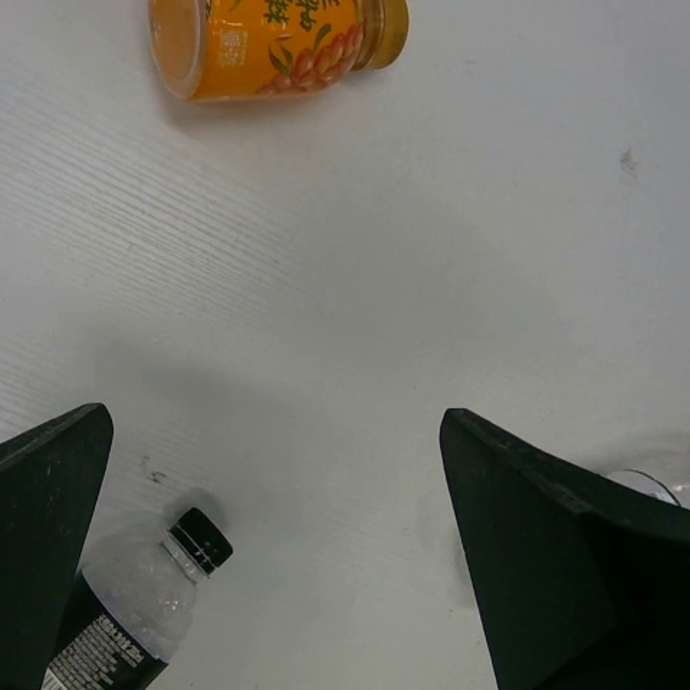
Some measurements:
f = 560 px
Estimate the straight-line distance from the gripper tips to the orange bottle. (Unit: cm) Round it. 16 cm
